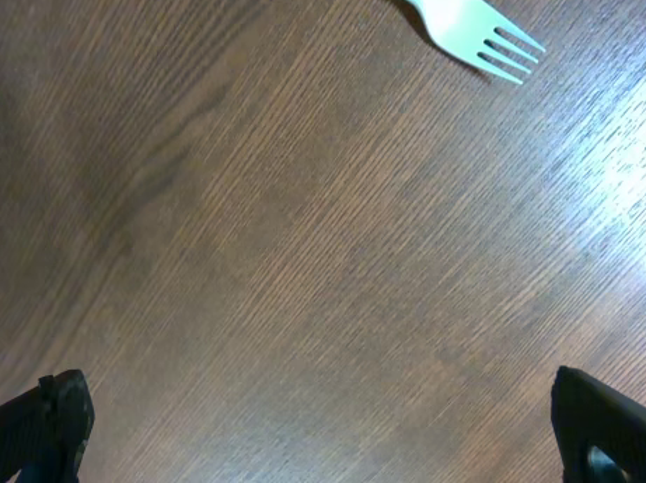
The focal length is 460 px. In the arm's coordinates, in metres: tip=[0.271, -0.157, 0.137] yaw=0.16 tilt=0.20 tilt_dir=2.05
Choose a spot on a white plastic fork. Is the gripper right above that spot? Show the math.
White plastic fork: pixel (464, 23)
Spot straight below the gripper: (329, 230)
Offset right in the image ≈ 0.059 m
Offset up in the image ≈ 0.099 m
Image right, in the arm's axes = (cos(yaw), sin(yaw)) = (cos(0.16), sin(0.16)) = (0.987, 0.159)
Image up, in the arm's axes = (-sin(yaw), cos(yaw)) = (-0.159, 0.987)
Move = offset right * image right + offset up * image up = 0.059 * (0.987, 0.159) + 0.099 * (-0.159, 0.987) = (0.042, 0.107) m
New position = tip + move = (0.271, -0.157) + (0.042, 0.107) = (0.313, -0.050) m
Distance to move = sqrt(0.042^2 + 0.107^2) = 0.115 m
Lined up (within 0.02 m)? 0.115 >= 0.02, so no
